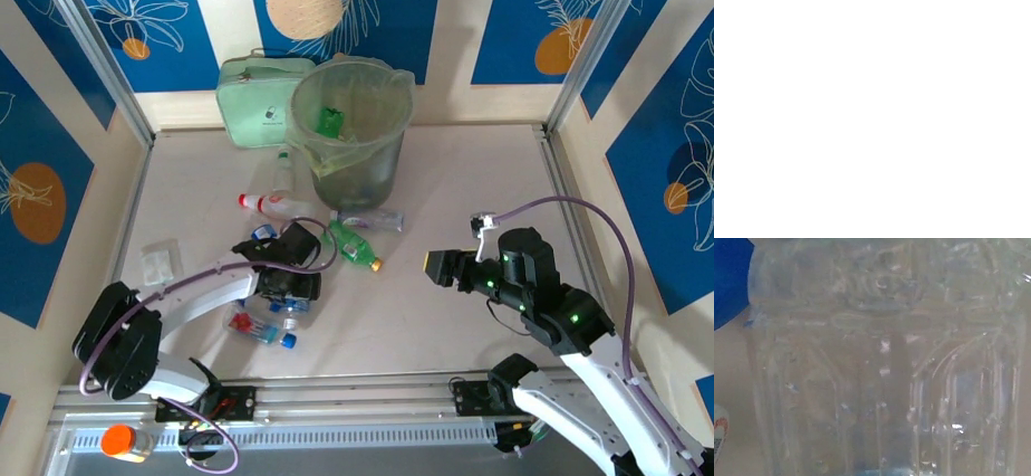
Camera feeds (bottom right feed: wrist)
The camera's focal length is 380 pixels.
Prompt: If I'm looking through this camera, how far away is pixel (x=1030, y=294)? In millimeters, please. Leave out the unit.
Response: 135

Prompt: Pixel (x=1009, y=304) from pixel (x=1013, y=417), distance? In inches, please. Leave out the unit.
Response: 1.6

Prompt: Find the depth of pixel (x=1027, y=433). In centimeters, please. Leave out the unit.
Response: 13.7

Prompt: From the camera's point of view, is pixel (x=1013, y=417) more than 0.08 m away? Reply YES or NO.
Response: YES

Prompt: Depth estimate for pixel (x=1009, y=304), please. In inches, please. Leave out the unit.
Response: 5.1

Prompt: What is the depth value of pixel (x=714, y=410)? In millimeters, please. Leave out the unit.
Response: 109

